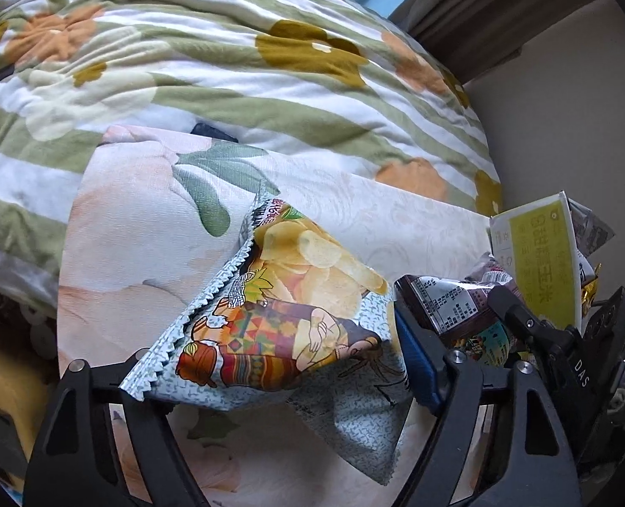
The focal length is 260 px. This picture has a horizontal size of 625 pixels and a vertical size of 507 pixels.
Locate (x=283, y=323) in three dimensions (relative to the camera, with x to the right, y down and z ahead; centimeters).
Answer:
(-0.9, 2.1, 7.5)

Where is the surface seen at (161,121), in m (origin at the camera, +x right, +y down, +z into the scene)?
(-0.221, -0.190, 0.299)

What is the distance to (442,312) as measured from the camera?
0.172m

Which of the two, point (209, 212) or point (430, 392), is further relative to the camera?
point (209, 212)

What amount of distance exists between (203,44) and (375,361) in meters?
0.530

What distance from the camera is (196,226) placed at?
5.00 inches

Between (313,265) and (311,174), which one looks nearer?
(313,265)

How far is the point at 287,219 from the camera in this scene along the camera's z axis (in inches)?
4.10

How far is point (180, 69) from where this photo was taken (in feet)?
1.040

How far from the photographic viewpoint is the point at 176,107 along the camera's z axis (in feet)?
1.021

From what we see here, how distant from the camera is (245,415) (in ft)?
0.396

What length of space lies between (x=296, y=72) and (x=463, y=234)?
0.413m

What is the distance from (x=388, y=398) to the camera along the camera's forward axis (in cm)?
8.4

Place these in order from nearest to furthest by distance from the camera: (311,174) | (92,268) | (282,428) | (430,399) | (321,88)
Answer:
(430,399)
(92,268)
(282,428)
(311,174)
(321,88)

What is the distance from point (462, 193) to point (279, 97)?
1.900 ft

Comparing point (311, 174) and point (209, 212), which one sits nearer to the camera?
point (209, 212)

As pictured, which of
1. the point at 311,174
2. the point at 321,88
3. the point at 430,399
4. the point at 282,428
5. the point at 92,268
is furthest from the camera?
the point at 321,88

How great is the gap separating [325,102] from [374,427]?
493 mm

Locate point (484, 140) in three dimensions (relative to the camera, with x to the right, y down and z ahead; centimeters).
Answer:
(70.0, -44.2, 81.1)

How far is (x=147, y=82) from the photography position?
28.6 centimetres

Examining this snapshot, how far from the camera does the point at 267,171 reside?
0.527 ft

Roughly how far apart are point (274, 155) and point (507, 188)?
1157mm

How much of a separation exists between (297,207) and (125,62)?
1.431 feet
